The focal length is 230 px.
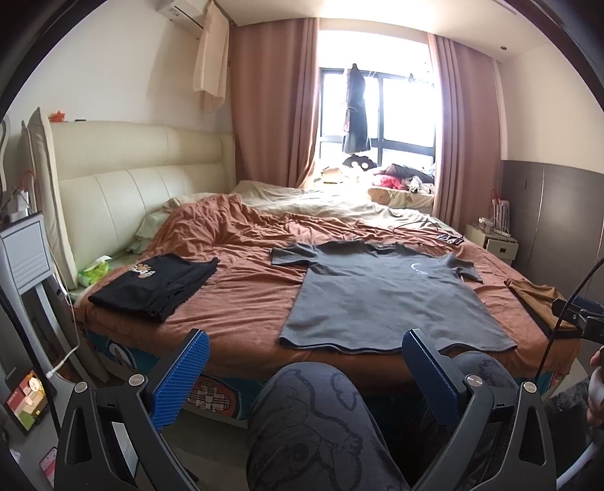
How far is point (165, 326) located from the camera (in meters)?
0.44

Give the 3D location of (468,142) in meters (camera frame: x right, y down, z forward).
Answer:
(1.490, -1.077, 1.497)

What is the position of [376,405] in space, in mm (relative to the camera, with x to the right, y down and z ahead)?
(149, 294, 393)

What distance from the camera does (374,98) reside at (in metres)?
2.31

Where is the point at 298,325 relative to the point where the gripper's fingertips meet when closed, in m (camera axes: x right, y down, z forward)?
(-0.010, 0.100, 0.348)

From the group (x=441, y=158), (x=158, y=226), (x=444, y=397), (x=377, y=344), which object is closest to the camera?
(x=444, y=397)

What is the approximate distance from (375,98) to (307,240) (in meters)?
2.49

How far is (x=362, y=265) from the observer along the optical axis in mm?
823

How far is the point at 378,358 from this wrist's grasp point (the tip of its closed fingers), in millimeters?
326

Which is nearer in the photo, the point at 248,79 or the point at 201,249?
the point at 201,249

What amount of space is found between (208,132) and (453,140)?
214.2cm

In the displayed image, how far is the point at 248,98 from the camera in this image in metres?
1.70

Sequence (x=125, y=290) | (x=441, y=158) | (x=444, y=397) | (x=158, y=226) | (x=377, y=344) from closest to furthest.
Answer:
(x=444, y=397), (x=377, y=344), (x=125, y=290), (x=158, y=226), (x=441, y=158)

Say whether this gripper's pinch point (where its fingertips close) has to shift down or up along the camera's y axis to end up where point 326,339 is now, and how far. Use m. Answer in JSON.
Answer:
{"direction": "down", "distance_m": 0.119}

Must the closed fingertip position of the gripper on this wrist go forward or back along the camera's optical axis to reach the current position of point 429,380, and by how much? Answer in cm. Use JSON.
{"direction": "back", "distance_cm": 5.4}

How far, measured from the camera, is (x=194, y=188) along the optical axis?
1.41m

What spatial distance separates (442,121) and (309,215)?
4.912 ft

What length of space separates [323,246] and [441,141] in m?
1.57

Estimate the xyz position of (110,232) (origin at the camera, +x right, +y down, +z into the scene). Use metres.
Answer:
(-0.824, -0.125, 0.730)

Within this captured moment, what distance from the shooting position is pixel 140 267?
0.64 m

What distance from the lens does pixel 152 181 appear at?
100.5 centimetres

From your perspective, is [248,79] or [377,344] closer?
[377,344]

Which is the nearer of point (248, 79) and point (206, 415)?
point (206, 415)

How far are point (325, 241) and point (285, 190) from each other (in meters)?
0.86

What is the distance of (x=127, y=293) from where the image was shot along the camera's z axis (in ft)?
1.57

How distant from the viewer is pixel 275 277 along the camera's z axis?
70.6 cm

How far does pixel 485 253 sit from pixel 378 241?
2.022ft
